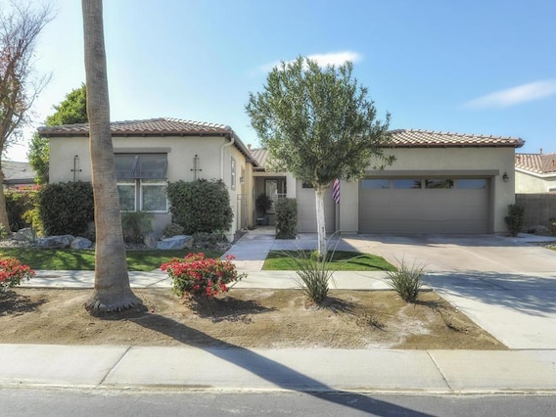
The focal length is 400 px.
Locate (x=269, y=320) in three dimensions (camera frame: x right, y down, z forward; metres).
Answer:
(-0.12, 1.62, 5.81)

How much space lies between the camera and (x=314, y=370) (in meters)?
4.29

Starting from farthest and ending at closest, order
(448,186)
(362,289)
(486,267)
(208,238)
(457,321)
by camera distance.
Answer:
(448,186)
(208,238)
(486,267)
(362,289)
(457,321)

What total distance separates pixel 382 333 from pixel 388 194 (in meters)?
12.5

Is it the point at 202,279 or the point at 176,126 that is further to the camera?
the point at 176,126

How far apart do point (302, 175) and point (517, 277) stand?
5.43 m

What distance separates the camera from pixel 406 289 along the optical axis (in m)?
6.66

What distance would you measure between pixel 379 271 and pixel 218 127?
26.0ft

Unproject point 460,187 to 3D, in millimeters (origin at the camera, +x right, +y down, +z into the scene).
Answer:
(7842, -904, 17112)

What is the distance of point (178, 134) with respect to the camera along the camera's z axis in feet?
46.4

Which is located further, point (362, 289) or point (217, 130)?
point (217, 130)

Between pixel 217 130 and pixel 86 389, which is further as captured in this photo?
pixel 217 130

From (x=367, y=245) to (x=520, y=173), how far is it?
20100 millimetres

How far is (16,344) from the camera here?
5.08 meters

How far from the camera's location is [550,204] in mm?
17411

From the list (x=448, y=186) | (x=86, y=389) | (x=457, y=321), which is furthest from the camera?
(x=448, y=186)

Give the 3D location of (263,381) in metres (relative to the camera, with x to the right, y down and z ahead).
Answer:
(-0.14, 1.75, 4.07)

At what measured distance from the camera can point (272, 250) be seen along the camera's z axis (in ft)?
41.1

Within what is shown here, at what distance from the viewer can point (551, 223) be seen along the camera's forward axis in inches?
635

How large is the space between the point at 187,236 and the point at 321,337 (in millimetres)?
8786

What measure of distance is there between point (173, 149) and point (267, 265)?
6627 millimetres

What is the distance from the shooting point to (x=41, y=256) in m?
11.3

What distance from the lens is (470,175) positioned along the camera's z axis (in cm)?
1681
